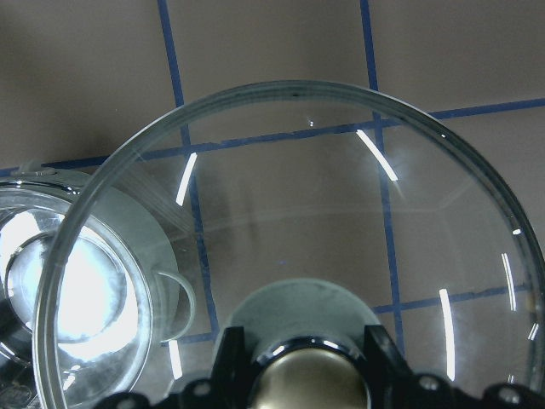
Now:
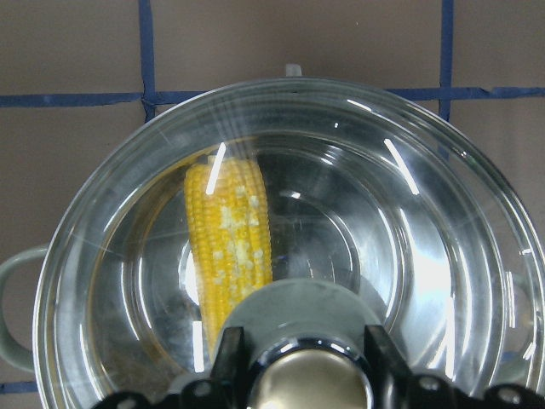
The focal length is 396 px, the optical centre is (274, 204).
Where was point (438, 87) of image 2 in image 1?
[180, 146]
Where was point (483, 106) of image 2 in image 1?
[214, 155]
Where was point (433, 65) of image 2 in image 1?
[173, 132]
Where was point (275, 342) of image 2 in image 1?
moved
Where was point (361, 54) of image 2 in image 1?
[122, 131]
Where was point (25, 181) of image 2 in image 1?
out of view
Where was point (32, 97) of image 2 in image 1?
out of view
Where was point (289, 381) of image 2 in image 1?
moved
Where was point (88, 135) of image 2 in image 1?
out of view
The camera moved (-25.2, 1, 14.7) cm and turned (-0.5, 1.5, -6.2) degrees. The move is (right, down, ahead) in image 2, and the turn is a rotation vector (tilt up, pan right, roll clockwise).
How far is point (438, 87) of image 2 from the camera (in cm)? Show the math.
Match in image 1: (180, 146)
Lens distortion: small
Corrected for the turn = (180, 146) rotated by (0.5, -1.5, 6.2) degrees = (176, 132)
Disparity in x = 176 - 438 = -262 px
Pixels from centre = 176 - 274 = -98 px
Depth = (focal length · move right - pixels from centre · move ahead) / disparity = (396 · (-25.2) - (-98) · 14.7) / (-262) = (-9979.2 - (-1440.6)) / (-262) = -8538.6 / (-262) = 32.6 cm
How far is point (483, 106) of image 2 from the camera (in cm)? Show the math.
Match in image 1: (214, 155)
Lens distortion: small
Corrected for the turn = (214, 155) rotated by (0.5, -1.5, 6.2) degrees = (209, 144)
Disparity in x = 209 - 483 = -274 px
Pixels from centre = 209 - 274 = -65 px
Depth = (focal length · move right - pixels from centre · move ahead) / disparity = (396 · (-25.2) - (-65) · 14.7) / (-274) = (-9979.2 - (-955.5)) / (-274) = -9023.7 / (-274) = 32.9 cm
